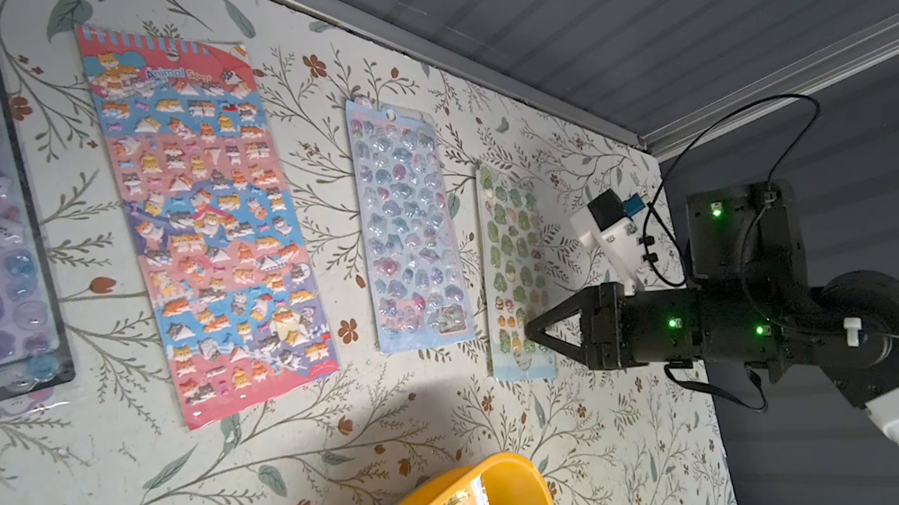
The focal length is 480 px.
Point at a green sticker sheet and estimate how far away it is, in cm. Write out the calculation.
Position in the image: (512, 228)
Edges: (505, 174), (525, 379)
Apparent size = sqrt((525 - 505)^2 + (379 - 174)^2) = 206 px
Real size ≈ 19.6 cm
Depth = focal length * real size / apparent size = 480 * 19.6 / 206 = 45.7 cm
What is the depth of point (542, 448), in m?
0.451
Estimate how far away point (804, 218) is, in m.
0.681
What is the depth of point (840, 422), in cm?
64.6
